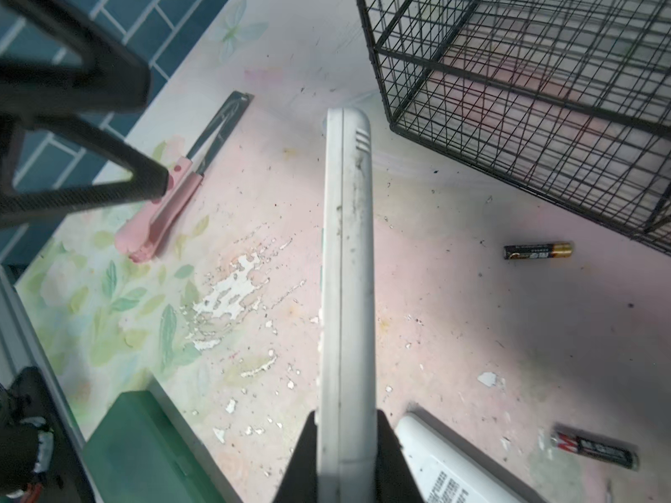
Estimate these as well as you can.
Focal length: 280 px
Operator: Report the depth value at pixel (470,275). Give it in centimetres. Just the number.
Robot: 23.0
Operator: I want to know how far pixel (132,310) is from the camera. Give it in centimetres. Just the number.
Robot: 34.3
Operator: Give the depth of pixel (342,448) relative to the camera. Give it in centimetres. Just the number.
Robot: 5.9
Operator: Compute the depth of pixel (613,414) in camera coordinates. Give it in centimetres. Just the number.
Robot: 17.5
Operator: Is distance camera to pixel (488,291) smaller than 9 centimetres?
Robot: No.
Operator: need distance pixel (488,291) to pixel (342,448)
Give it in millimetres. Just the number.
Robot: 203
